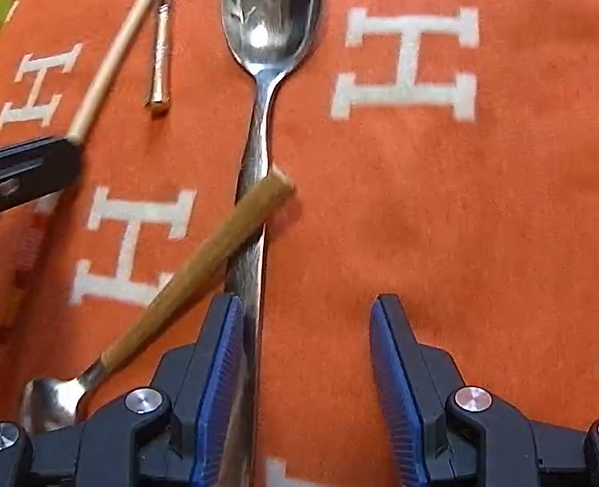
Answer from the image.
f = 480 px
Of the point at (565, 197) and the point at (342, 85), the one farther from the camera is the point at (342, 85).
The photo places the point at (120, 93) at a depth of 18.2cm.
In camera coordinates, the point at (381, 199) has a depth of 13.9cm.
